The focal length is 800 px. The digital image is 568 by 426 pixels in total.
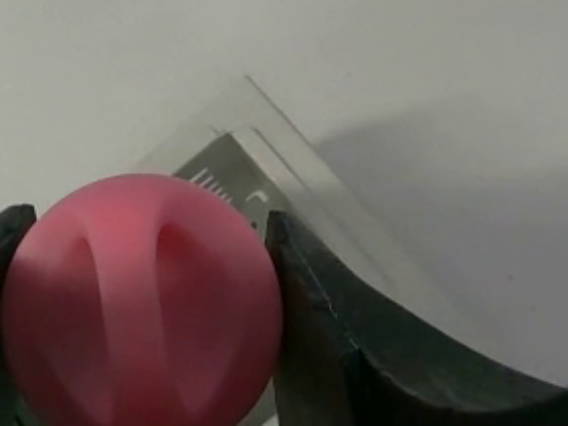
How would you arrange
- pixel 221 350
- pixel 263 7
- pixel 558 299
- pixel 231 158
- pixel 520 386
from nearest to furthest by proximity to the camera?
pixel 520 386 → pixel 221 350 → pixel 231 158 → pixel 558 299 → pixel 263 7

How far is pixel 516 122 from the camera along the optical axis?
37.3cm

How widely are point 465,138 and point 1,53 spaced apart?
23.6 centimetres

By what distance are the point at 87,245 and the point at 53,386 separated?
21mm

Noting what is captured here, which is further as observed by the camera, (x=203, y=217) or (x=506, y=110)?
(x=506, y=110)

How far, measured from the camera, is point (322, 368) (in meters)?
0.09

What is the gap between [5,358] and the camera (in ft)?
0.39

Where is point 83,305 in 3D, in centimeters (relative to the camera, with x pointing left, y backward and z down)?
(2.9, -11.4, 1.3)

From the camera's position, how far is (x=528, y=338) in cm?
35.9

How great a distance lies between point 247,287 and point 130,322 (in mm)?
19

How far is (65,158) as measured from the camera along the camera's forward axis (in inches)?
15.14

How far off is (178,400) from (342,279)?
2.9cm

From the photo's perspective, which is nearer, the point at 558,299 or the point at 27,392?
the point at 27,392

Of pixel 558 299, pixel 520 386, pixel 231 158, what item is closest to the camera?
pixel 520 386

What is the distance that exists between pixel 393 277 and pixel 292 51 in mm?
178

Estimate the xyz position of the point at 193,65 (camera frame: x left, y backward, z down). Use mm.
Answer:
(45, -387, -73)

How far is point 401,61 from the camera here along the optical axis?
381 millimetres

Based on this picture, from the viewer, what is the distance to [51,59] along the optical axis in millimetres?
393

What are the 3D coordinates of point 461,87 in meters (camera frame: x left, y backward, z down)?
(-0.081, -0.377, -0.059)

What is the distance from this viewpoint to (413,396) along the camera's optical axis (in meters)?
0.06

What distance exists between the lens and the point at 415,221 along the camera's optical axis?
14.55 inches

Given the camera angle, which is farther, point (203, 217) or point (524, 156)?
point (524, 156)

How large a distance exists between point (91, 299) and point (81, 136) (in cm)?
28.6
